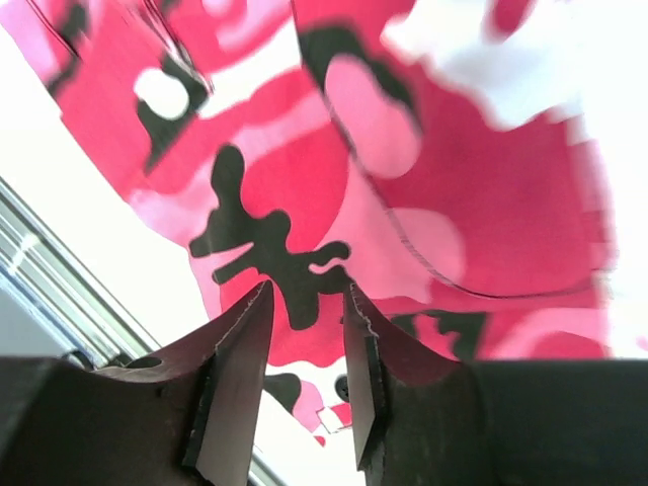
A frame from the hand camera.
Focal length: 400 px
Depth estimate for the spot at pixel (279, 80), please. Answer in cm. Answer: 17.6 cm
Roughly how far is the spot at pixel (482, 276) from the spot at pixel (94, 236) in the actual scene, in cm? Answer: 28.3 cm
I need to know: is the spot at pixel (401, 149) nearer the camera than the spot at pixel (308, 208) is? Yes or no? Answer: Yes
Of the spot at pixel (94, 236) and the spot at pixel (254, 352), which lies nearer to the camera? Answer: The spot at pixel (254, 352)
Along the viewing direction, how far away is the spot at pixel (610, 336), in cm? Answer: 19.3 cm
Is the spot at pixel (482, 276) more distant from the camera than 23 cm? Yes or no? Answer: No
